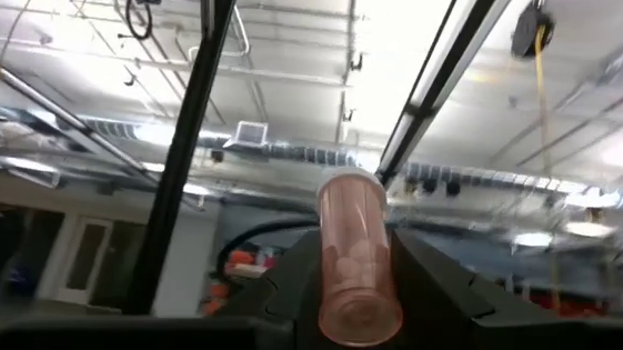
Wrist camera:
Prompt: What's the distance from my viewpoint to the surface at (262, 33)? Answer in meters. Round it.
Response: 2.9

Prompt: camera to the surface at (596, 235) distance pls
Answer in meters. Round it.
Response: 4.5

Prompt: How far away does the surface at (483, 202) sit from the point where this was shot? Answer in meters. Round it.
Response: 4.6

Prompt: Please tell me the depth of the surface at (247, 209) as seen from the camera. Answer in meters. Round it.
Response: 5.5

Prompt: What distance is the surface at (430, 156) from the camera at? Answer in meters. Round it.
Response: 4.1

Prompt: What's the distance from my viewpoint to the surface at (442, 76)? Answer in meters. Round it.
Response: 1.9

